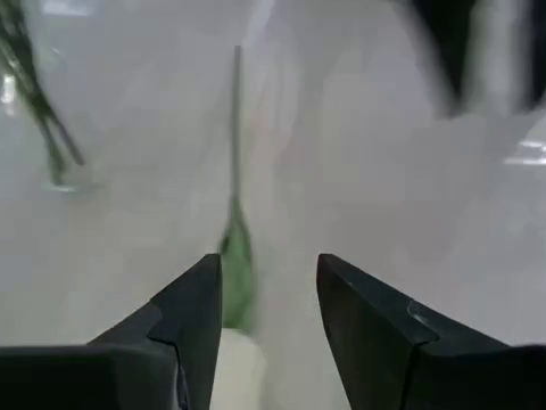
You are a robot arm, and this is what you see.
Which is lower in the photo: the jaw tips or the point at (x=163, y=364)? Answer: The point at (x=163, y=364).
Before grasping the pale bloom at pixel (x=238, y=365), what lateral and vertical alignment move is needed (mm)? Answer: 9 mm to the left, then 82 mm down.
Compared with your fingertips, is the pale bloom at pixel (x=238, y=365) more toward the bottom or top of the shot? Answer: Bottom.
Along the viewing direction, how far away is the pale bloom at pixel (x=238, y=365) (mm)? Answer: 185 mm.
